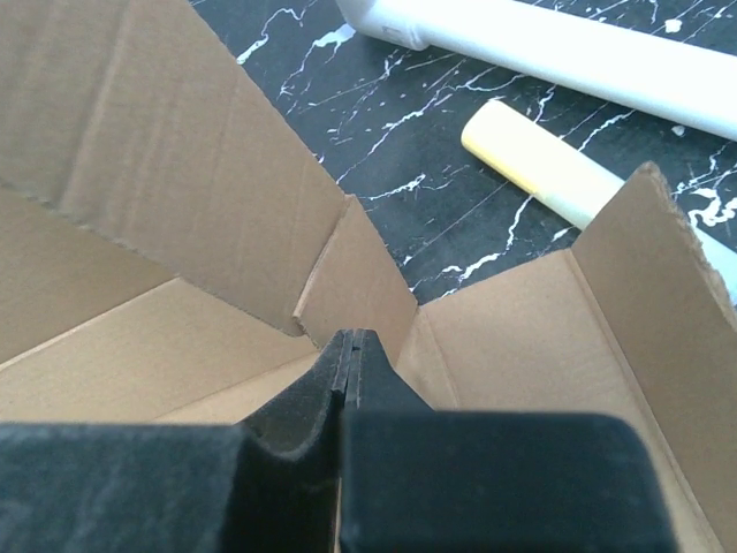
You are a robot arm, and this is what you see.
- point [316, 57] depth (from camera): 26.6 centimetres
- point [533, 116] distance from lens: 21.5 centimetres
- point [455, 196] z-depth: 21.7 centimetres
- point [620, 258] vs point [501, 260] farther: point [501, 260]
- more remote of point [112, 58] and point [586, 172]: point [586, 172]
